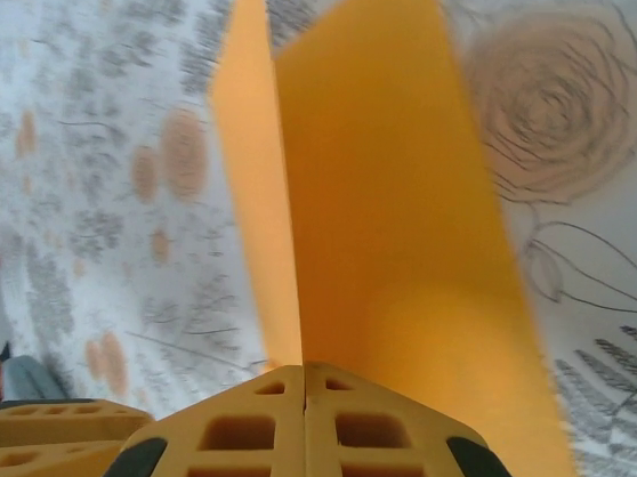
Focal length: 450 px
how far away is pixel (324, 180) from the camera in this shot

13.7 centimetres.

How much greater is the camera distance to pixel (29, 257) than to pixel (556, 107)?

33.4 centimetres.

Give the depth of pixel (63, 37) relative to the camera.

28.4 centimetres.

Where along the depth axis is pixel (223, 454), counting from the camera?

6.1 centimetres.

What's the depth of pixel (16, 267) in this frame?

47.3 centimetres.

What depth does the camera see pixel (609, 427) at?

9.4 centimetres.

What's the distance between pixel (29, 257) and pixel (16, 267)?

6.8 centimetres.

